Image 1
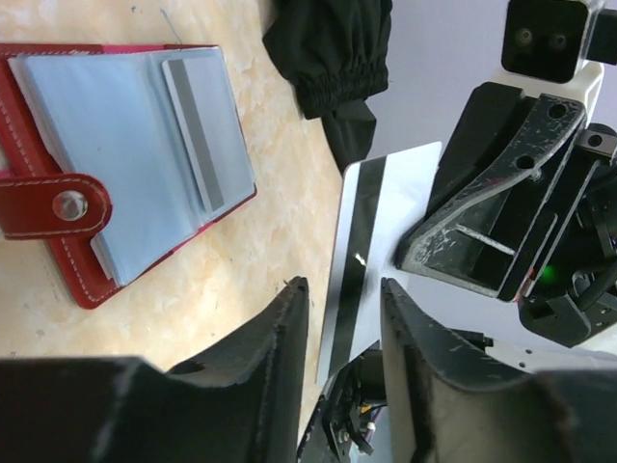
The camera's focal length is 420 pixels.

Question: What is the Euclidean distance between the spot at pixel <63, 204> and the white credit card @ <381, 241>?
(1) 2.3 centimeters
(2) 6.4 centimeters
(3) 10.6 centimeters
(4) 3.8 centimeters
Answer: (3)

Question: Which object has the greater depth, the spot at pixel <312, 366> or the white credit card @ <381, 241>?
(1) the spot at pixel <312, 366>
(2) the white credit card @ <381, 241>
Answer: (1)

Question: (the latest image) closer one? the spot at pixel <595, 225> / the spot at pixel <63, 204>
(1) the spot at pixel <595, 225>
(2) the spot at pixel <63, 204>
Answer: (2)

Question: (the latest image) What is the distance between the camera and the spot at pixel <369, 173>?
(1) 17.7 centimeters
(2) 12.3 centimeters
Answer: (2)

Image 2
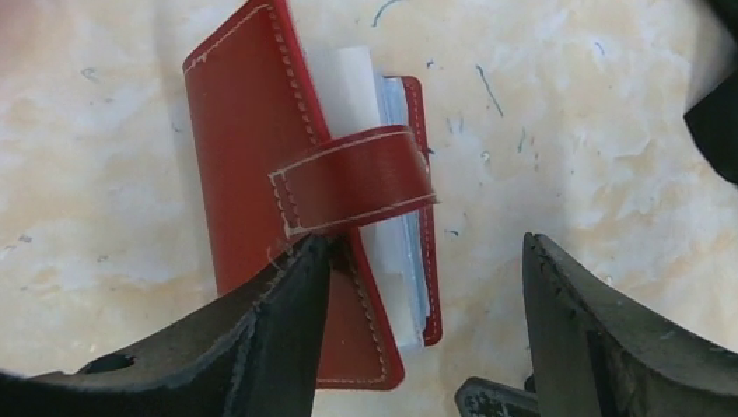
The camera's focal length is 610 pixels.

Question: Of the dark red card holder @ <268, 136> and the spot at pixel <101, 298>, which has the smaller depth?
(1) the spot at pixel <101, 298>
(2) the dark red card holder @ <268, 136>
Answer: (2)

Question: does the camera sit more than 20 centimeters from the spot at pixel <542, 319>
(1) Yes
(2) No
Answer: (2)

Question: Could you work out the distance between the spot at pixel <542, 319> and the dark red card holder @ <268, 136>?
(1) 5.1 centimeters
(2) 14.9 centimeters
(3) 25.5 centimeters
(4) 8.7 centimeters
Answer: (4)

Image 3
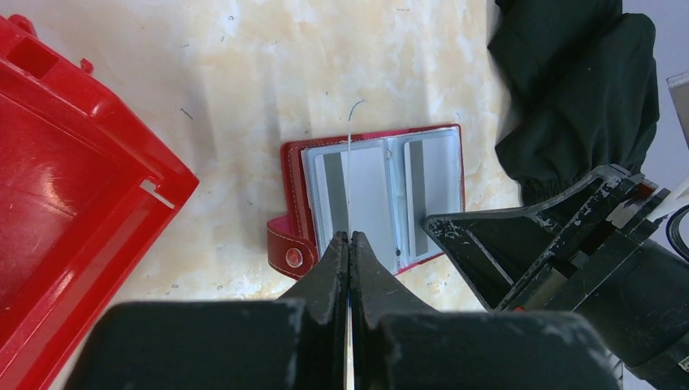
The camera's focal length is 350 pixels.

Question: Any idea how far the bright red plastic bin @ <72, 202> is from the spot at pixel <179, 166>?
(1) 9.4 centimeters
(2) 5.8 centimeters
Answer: (2)

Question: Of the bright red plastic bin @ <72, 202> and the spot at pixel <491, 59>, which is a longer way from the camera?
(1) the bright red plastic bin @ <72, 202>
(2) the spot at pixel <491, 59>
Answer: (2)

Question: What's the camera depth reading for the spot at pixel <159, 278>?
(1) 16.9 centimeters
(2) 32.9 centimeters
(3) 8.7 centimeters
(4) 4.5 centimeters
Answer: (1)

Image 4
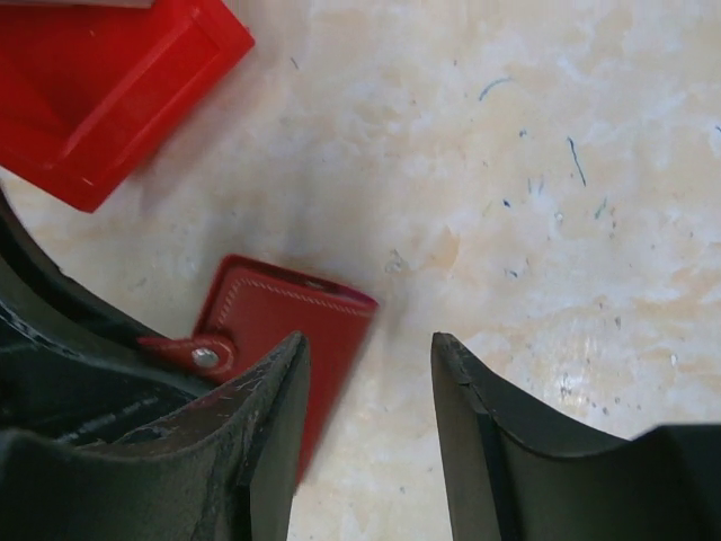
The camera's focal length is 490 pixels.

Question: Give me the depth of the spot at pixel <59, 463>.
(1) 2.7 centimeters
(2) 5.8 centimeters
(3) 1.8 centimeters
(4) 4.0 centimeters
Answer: (4)

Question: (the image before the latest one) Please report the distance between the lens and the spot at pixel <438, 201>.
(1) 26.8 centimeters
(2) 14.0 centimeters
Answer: (1)

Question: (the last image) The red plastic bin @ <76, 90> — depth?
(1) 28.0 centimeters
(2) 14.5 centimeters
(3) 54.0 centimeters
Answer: (1)

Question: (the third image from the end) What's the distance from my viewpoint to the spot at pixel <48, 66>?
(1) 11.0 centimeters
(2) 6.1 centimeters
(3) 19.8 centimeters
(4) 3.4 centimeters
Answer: (3)

